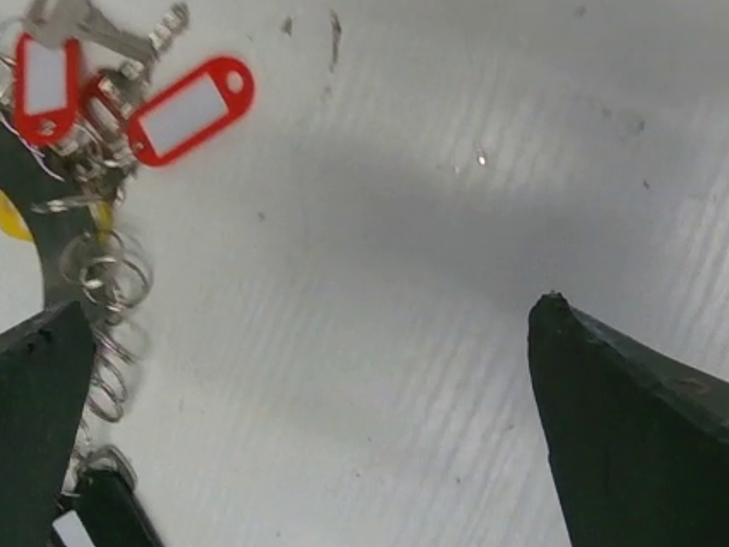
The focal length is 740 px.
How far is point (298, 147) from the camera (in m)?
0.233
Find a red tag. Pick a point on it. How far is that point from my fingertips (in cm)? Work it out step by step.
Where the fingertips would meet: pixel (308, 312), depth ~ 14.9 cm
Red tag: pixel (204, 101), depth ~ 24.0 cm
Forward = object depth - fingertip depth = 24.0 - 14.9 = 9.1 cm
Right of the fingertips ~ -3.4 cm
Down from the fingertips ~ -5.7 cm
Total distance = sqrt(forward**2 + right**2 + down**2) = sqrt(9.1**2 + (-3.4)**2 + (-5.7)**2) = 11.3 cm
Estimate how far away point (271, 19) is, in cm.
23.2
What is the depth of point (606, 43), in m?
0.198
